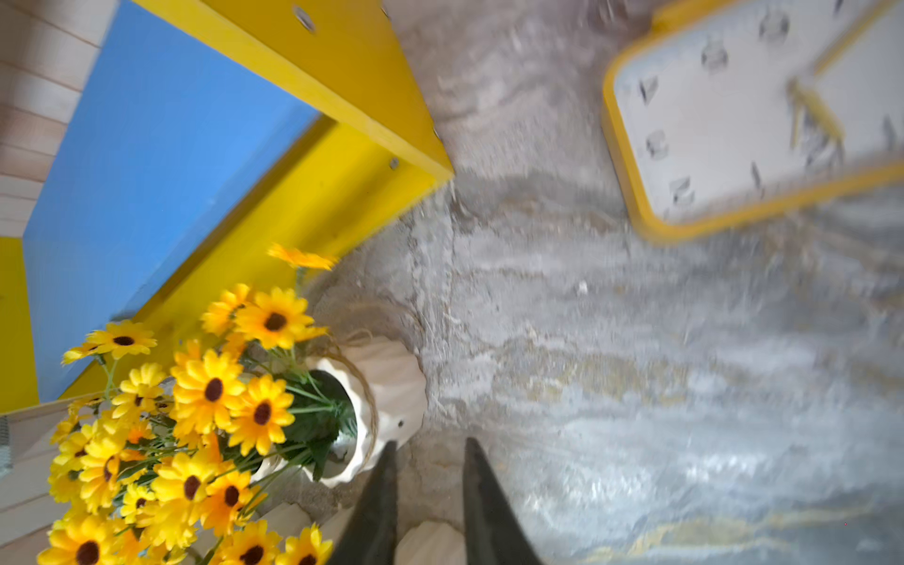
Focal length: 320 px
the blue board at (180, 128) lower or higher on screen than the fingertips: Higher.
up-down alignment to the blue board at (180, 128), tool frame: 8 centimeters up.
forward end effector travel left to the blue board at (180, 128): 15 centimeters.
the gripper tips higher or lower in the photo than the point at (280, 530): Higher.
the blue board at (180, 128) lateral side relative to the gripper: Left.
